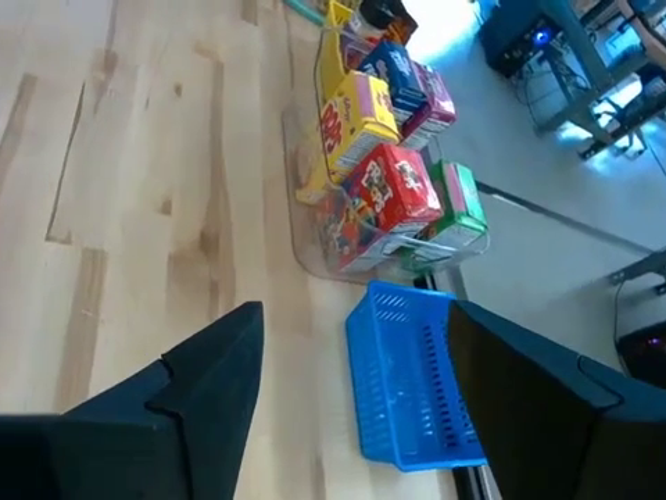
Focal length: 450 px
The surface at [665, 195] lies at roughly 4.0 metres from the camera.
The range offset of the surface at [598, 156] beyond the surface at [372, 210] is 3.3 metres.
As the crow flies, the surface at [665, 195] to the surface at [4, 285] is 4.9 metres.
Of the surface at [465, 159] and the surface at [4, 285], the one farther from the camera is the surface at [465, 159].
